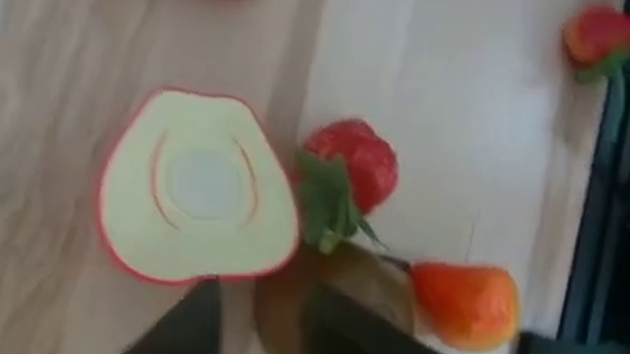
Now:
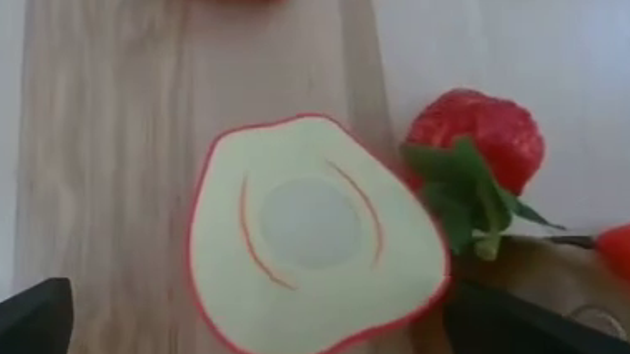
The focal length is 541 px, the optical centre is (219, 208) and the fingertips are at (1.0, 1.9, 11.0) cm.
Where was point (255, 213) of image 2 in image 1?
[165, 162]
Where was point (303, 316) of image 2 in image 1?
[175, 250]
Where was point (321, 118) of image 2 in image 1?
[242, 104]
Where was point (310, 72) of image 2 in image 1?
[247, 61]
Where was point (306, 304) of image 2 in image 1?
[181, 243]
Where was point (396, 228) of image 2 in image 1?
[268, 209]
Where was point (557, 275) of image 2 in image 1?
[369, 280]
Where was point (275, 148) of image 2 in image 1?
[198, 115]
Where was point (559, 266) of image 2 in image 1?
[373, 275]
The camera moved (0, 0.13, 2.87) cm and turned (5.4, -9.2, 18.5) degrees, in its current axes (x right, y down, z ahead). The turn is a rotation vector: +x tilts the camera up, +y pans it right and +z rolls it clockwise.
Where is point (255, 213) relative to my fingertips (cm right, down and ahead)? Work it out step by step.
Same point in image 1: (165, 162)
Lens distortion: small
Without the rotation = (165, 162) rotated by (-5.4, 9.2, -18.5) degrees = (247, 218)
Disparity in x = 247 - 255 = -8 px, too small to triangulate
Depth by eye ~ 11.6 cm
Right of the camera = (x - centre x) * depth / focal length = (255 - 219) * 11.6 / 541 = 0.8 cm
Down from the camera = (y - centre y) * depth / focal length = (213 - 208) * 11.6 / 541 = 0.1 cm
From the fingertips = (right, down, depth) - fingertips = (0.8, 0.1, 11.6) - (1.0, 1.9, 11.0) = (-0.2, -1.8, 0.6) cm
Between the fingers? maybe
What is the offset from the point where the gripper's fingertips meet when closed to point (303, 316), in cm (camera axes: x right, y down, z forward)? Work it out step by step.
Same point in image 1: (175, 250)
Lens distortion: small
Without the rotation = (175, 250) rotated by (-5.4, 9.2, -18.5) degrees = (285, 299)
Disparity in x = 285 - 303 = -18 px
Pixels from centre = 285 - 219 = 66 px
Depth = (focal length * move right - pixels from centre * move ahead) / disparity = (541 * 0 - 66 * 2.87) / (-18) = (0 - 189.42) / (-18) = -189.42 / (-18) = 10.5 cm
Right of the camera = (x - centre x) * depth / focal length = (303 - 219) * 10.5 / 541 = 1.6 cm
Down from the camera = (y - centre y) * depth / focal length = (316 - 208) * 10.5 / 541 = 2.1 cm
From the fingertips = (right, down, depth) - fingertips = (1.6, 2.1, 10.5) - (1.0, 1.9, 11.0) = (0.6, 0.2, -0.5) cm
Between the fingers? yes
